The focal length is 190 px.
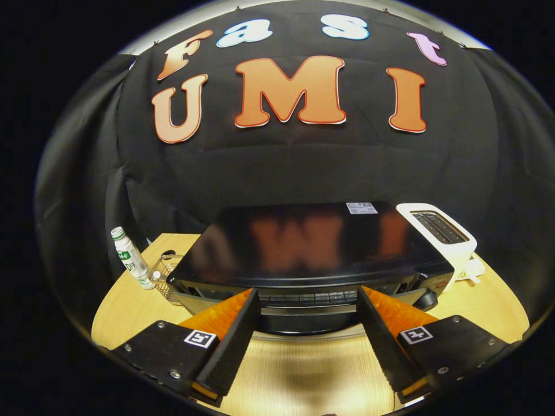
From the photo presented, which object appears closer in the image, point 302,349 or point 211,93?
point 302,349

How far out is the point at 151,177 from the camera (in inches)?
28.46

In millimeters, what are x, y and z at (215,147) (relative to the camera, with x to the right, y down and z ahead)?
(-223, -242, 612)

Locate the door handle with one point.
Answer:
(307, 310)

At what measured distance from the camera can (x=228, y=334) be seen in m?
0.077

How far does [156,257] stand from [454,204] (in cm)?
114.8

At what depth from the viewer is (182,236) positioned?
606mm

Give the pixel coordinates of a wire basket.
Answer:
(163, 277)

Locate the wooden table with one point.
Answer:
(114, 315)

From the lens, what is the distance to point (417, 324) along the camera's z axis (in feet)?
0.204

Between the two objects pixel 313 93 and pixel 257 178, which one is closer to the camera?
pixel 313 93

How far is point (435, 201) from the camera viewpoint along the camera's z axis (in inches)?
22.02

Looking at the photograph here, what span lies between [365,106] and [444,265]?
0.567 metres

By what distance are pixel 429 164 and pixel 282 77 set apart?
61.6 cm

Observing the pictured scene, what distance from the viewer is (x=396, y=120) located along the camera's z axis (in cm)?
46.9

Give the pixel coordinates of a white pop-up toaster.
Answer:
(440, 231)

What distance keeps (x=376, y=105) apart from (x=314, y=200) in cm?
43.6

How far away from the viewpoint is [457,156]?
1.513ft

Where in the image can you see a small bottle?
(129, 257)

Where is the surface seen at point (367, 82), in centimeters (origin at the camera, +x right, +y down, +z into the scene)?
(26.7, -47.7, 42.8)

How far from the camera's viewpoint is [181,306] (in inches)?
12.65

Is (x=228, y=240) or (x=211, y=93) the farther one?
(x=211, y=93)
